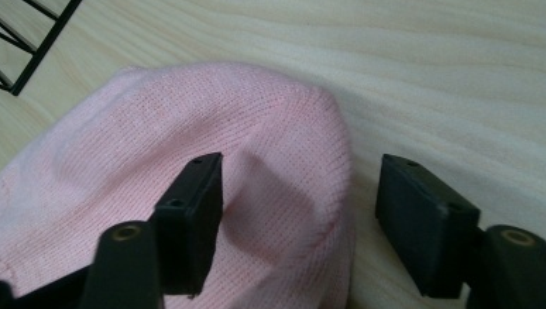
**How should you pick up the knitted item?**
I should gently pinch a fold of the soft fabric between my fingers and lift slowly so the knit doesn't snag.

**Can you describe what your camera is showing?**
A pink knitted fabric item, possibly a hat, lies on a pale wood-grain surface between two black gripper fingers, with part of a black wire-like frame in the top left corner.

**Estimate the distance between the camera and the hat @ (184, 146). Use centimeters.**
The camera is 9.9 cm from the hat @ (184, 146).

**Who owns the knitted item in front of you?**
I can't tell who owns it from a photo.

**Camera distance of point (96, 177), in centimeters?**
12.5 cm.

